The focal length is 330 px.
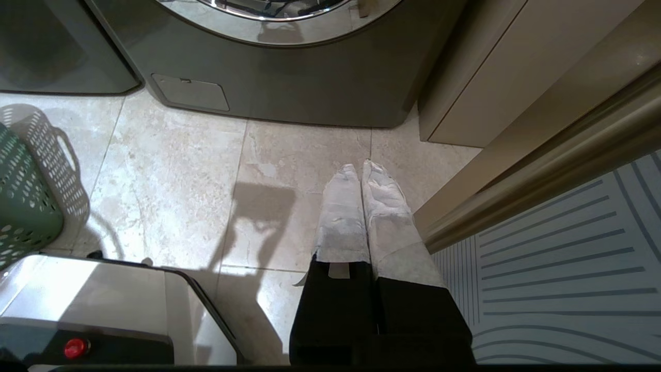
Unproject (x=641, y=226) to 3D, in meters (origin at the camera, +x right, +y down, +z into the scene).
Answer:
(0.170, 0.023, 0.181)

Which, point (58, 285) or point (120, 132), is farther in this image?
point (120, 132)

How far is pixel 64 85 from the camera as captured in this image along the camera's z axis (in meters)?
0.824

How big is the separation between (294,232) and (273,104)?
307 millimetres

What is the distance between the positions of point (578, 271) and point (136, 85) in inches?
38.62

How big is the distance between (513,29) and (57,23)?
33.38 inches

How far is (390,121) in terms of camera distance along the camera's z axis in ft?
2.775

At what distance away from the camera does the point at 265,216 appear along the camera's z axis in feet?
2.592

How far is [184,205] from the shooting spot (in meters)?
0.786

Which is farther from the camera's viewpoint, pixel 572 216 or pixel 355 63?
pixel 355 63

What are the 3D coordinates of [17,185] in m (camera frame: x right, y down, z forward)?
(-0.599, 0.003, 0.634)

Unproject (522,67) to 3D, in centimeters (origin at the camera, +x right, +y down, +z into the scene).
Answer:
(35.1, -21.5, 60.8)

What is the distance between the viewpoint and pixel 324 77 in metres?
0.696

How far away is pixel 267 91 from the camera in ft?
2.464

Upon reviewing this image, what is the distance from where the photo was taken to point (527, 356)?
257 millimetres

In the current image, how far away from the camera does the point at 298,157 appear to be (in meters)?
0.849

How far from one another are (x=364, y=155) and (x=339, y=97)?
0.177 m

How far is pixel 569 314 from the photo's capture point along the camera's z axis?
0.730 feet

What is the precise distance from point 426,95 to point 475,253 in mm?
578

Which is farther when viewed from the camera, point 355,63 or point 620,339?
point 355,63

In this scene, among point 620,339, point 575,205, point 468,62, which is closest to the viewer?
point 620,339

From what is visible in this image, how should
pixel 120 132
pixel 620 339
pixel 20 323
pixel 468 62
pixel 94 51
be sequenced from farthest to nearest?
pixel 120 132 → pixel 94 51 → pixel 468 62 → pixel 20 323 → pixel 620 339

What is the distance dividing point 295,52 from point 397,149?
14.75 inches
